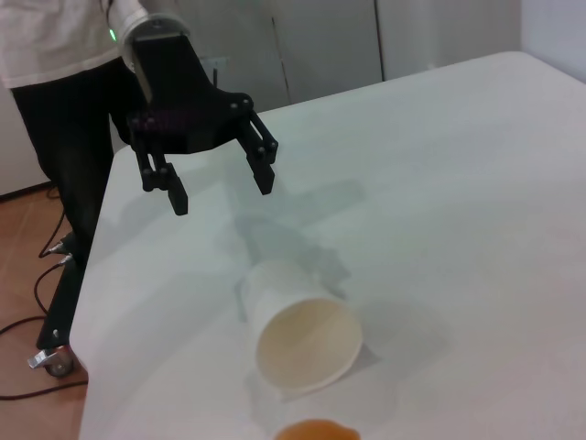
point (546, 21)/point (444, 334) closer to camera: Point (444, 334).
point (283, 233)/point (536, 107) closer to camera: Point (283, 233).
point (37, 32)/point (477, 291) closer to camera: Point (477, 291).
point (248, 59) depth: 165 centimetres.
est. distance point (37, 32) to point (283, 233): 86 centimetres.
